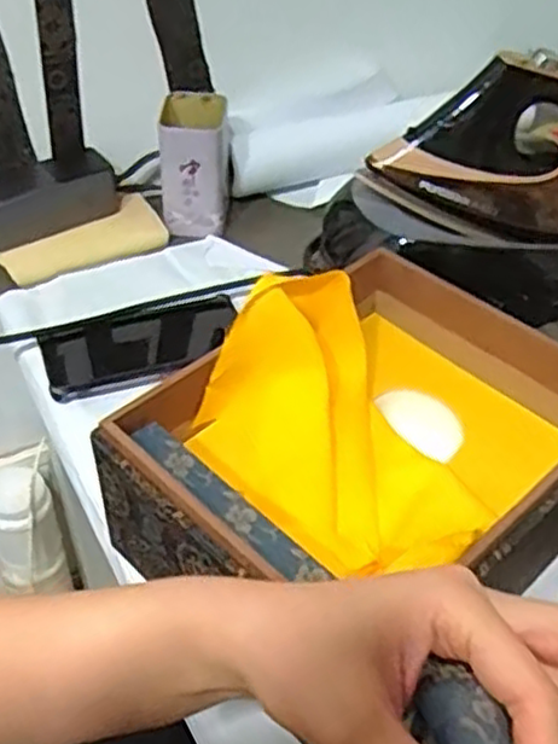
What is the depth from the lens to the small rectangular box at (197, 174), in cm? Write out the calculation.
Opposite edges: (191, 91), (195, 239)
Real span across the view ≈ 14.1 cm
Span in pixels = √((195 - 191)² + (239 - 91)²) = 148 px
Focal length ≈ 810 px
Distance = focal length · real span / span in pixels = 810 · 14.1 / 148 = 77.2 cm
